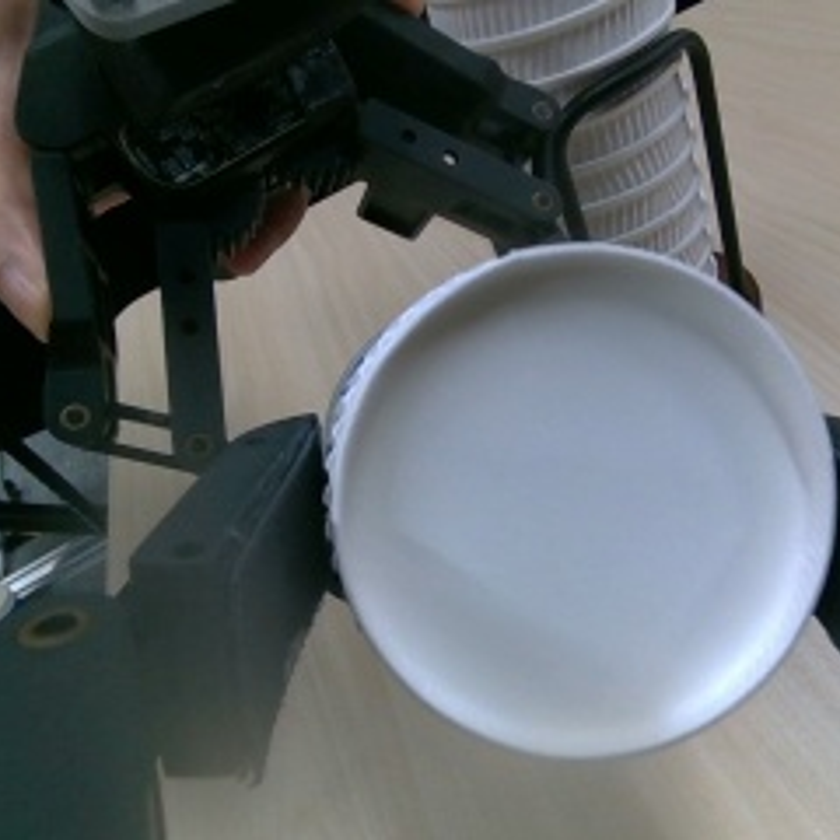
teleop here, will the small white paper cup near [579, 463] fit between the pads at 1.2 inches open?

No

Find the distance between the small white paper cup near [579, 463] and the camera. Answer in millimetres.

84 millimetres

